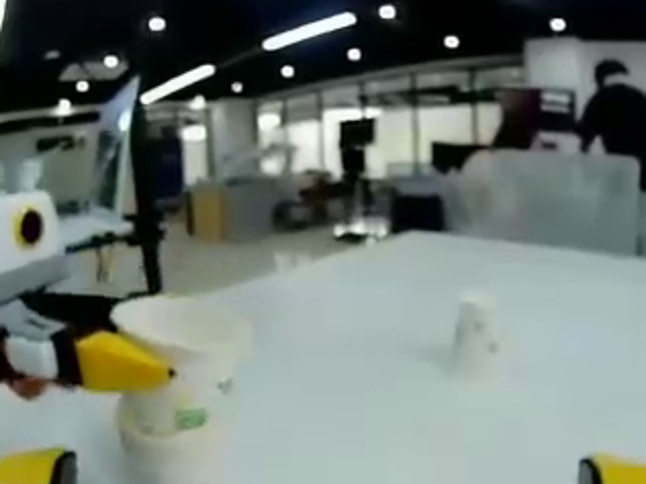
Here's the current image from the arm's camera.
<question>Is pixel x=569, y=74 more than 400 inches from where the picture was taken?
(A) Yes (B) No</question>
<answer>(B) No</answer>
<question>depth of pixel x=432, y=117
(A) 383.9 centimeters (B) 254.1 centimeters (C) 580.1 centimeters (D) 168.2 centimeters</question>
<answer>(C) 580.1 centimeters</answer>
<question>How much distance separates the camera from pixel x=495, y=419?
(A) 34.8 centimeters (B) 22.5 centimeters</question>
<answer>(A) 34.8 centimeters</answer>
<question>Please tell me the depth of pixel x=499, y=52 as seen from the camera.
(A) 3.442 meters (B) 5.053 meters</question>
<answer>(B) 5.053 meters</answer>
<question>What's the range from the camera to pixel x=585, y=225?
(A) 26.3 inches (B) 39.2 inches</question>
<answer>(B) 39.2 inches</answer>
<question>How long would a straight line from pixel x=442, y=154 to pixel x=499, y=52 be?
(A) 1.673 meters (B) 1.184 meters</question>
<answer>(A) 1.673 meters</answer>
